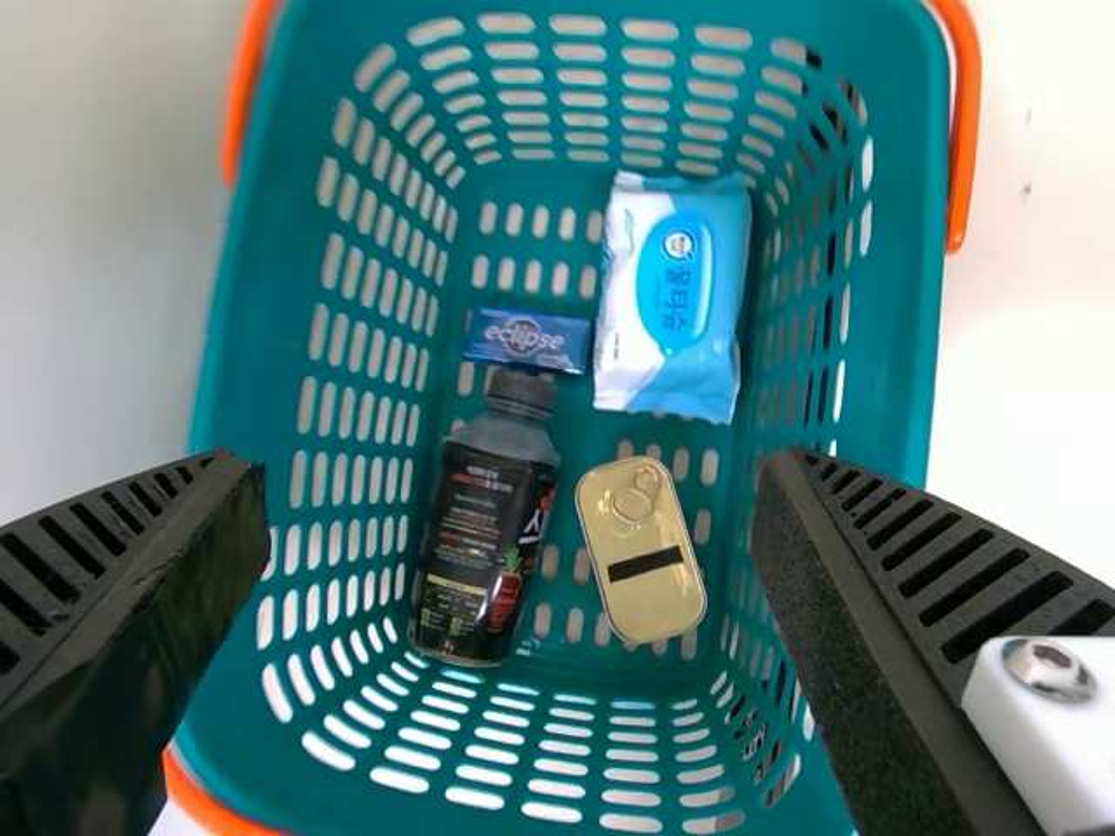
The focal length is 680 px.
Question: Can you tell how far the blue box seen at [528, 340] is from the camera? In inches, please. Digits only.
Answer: 16.6

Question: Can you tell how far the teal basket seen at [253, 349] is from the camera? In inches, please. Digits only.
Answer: 10.3

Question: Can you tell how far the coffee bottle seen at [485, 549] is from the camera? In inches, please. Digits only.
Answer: 14.5

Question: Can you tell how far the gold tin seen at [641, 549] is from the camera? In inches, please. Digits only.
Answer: 15.0

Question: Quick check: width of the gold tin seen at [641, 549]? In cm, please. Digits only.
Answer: 5.5

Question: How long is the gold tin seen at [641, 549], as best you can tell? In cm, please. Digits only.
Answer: 10.1

